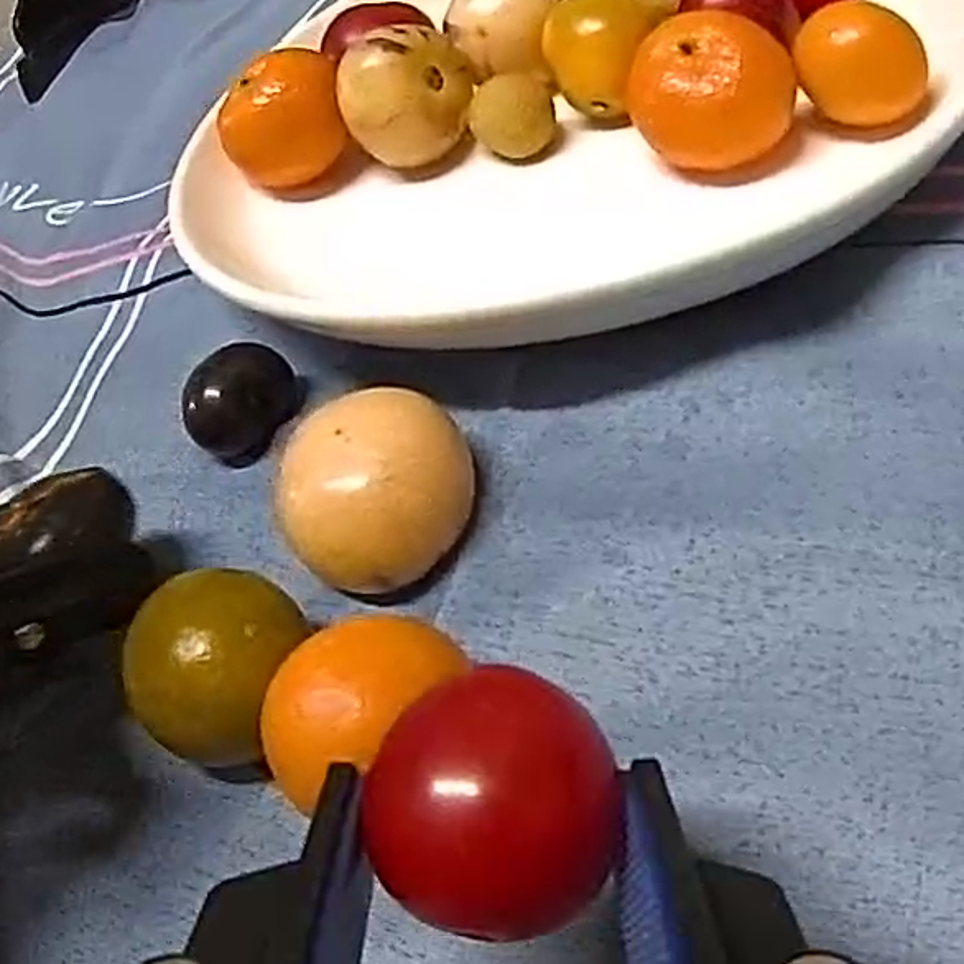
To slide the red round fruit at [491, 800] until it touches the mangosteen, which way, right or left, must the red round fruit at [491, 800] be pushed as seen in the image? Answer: left
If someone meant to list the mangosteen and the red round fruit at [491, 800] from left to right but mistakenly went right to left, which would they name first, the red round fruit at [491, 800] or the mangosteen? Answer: the red round fruit
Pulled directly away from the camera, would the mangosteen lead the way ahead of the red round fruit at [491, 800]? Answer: yes
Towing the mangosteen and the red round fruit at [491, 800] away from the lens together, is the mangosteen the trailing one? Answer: no
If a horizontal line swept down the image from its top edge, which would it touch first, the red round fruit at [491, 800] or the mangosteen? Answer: the mangosteen
